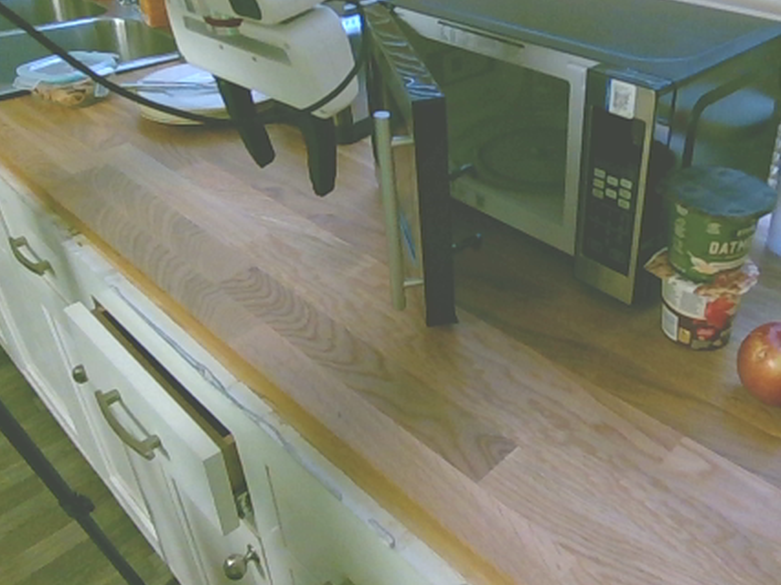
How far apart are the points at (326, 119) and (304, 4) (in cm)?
11.2
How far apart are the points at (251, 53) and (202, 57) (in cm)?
8.3
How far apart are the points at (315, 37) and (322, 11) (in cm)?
2.3
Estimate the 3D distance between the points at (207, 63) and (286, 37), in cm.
14.8
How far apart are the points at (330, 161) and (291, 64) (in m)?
0.11
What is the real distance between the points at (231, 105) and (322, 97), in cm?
15.9
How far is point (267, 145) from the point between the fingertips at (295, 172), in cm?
4.3
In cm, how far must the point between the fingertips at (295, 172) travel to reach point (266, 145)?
4.3
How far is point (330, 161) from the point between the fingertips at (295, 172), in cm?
5.8
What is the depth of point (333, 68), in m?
0.53
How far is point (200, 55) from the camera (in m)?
0.62
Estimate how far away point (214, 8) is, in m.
0.52
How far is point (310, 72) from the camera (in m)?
0.52
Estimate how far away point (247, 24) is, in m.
0.52
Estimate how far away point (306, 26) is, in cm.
51.4
